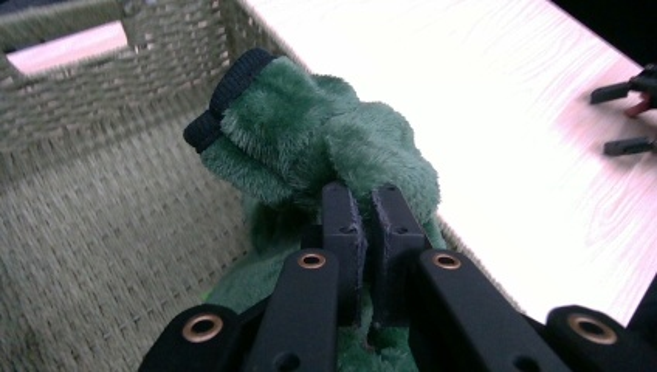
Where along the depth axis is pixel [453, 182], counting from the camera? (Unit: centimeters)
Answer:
Somewhere near 36.9 centimeters.
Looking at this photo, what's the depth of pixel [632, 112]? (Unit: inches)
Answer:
I'd estimate 18.3 inches.
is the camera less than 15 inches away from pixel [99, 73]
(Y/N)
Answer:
Y
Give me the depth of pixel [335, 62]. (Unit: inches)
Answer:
Pixel [335, 62] sits about 16.6 inches away.
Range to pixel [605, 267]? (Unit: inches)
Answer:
About 13.9 inches from the camera.
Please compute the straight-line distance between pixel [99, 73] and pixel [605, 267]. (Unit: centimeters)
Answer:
Somewhere around 52.9 centimeters.
